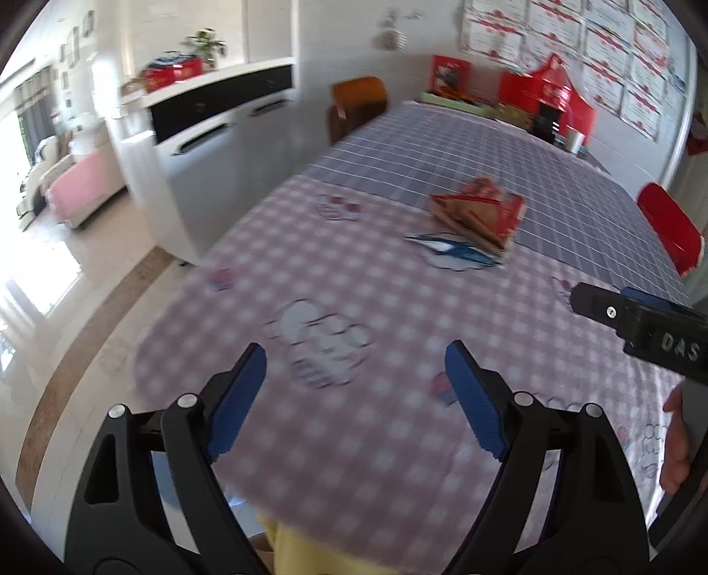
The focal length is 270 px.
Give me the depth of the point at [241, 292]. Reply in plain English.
The point at [241, 292] sits about 0.23 m away.
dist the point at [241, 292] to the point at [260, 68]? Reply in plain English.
approx 1.24 m
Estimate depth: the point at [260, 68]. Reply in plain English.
Around 0.94 m.
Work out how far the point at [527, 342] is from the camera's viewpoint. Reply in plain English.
Somewhere near 0.20 m.
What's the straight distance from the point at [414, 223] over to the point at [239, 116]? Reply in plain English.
About 1.07 m.
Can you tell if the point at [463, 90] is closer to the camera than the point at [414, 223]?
No.
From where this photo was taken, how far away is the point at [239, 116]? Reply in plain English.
It's roughly 0.97 m from the lens.
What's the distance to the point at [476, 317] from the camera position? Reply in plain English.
0.22 m from the camera.
